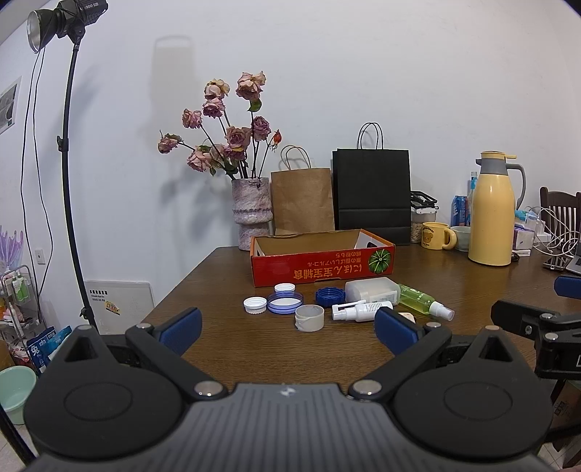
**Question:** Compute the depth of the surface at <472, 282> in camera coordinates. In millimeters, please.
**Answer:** The camera is 512 millimeters from the surface at <472, 282>.

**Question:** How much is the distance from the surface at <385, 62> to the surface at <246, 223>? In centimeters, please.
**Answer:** 82.6 centimeters or so.

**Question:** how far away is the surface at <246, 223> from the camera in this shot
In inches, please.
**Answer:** 34.2 inches.

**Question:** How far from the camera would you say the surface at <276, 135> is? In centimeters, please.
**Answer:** That's 72.0 centimeters.

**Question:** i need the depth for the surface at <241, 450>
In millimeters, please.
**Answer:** 39 millimeters from the camera.

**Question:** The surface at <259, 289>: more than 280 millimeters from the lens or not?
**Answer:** Yes

